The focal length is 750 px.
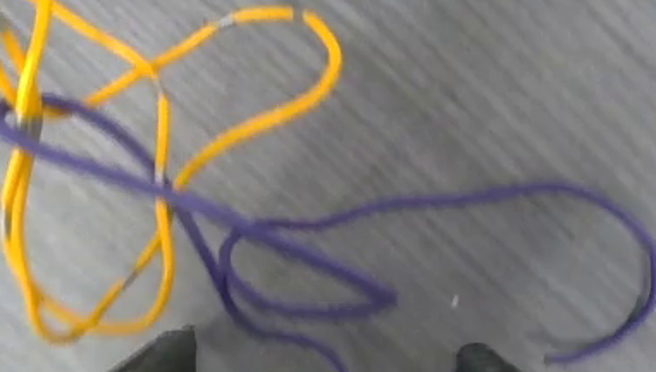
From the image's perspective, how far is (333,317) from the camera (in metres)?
0.15

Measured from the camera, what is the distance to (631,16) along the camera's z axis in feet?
0.48

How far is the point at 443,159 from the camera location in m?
0.15

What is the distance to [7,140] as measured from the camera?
14.9cm

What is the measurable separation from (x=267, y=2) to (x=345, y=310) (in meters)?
0.06

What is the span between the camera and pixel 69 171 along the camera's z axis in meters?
0.15

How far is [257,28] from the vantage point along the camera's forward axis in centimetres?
14.9

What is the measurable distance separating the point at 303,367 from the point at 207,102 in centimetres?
5.8

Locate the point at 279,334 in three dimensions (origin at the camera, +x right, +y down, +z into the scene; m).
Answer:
(-0.010, 0.031, 0.153)

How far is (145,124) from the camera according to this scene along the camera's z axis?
151mm

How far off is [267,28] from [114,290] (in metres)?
0.06

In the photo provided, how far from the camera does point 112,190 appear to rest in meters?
0.15

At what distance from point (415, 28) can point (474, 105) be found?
19mm

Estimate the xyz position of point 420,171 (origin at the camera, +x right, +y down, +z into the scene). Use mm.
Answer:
(18, -3, 149)

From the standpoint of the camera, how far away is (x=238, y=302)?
0.15 m

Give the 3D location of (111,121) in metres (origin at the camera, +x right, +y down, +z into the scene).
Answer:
(-0.043, -0.013, 0.151)

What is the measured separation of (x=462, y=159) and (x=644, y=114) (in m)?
0.04

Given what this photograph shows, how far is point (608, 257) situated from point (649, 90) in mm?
33
